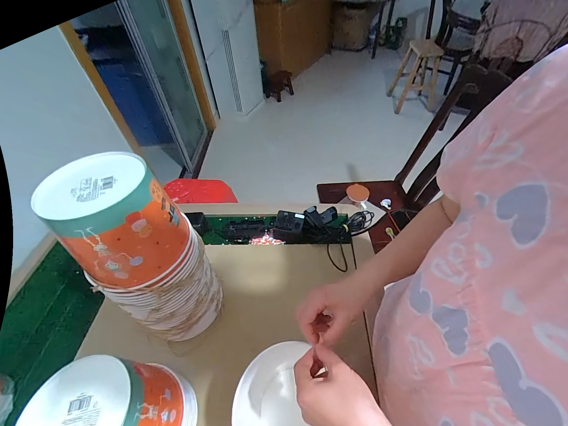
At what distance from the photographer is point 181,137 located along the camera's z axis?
2.124 m

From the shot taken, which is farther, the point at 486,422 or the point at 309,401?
the point at 309,401

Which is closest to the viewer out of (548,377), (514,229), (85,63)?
(548,377)

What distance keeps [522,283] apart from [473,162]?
0.131 meters

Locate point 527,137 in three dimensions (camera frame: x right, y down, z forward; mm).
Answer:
(206, -64, 217)

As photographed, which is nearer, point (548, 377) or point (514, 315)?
point (548, 377)

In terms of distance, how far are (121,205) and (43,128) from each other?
4.418ft

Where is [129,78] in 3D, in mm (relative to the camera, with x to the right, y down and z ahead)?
(-1292, -1126, 2141)

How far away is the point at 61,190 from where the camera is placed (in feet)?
1.054

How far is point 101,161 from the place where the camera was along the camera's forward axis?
352 mm

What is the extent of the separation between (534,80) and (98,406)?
56.8 centimetres

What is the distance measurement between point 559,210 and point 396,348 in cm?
23.6

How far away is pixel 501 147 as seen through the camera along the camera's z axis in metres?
0.237

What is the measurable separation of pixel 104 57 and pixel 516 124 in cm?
271.5

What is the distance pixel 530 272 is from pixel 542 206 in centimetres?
5.1

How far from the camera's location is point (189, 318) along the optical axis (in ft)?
1.591

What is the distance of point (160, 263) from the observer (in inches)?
14.48

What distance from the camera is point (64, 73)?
104.3 cm

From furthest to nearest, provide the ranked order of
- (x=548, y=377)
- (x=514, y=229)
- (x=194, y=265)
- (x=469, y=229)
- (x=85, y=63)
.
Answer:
(x=85, y=63), (x=194, y=265), (x=469, y=229), (x=514, y=229), (x=548, y=377)

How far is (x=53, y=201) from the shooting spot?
0.993 feet

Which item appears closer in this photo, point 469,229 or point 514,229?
point 514,229

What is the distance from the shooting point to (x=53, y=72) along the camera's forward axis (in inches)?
41.19

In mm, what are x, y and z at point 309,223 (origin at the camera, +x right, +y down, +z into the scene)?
(70, 28, 692)
